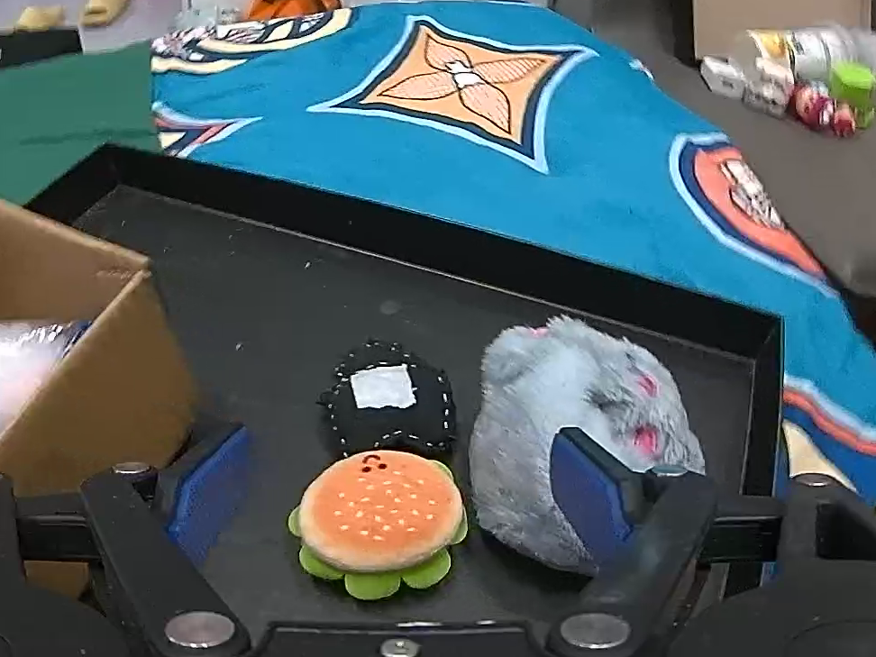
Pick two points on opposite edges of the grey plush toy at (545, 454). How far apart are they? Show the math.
Real span ≈ 8.4 cm
Edge pixels: (476, 517), (654, 356)
Apparent span = √((654 - 476)² + (517 - 356)²) = 240 px
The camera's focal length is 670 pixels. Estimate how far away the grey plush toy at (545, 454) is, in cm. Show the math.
Depth = focal length · real span / apparent span = 670 · 8.4 / 240 = 23.4 cm
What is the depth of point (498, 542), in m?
0.237
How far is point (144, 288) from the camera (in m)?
0.208
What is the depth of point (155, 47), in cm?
57.4
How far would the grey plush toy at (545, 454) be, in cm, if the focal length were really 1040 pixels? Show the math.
Depth = focal length · real span / apparent span = 1040 · 8.4 / 240 = 36.4 cm
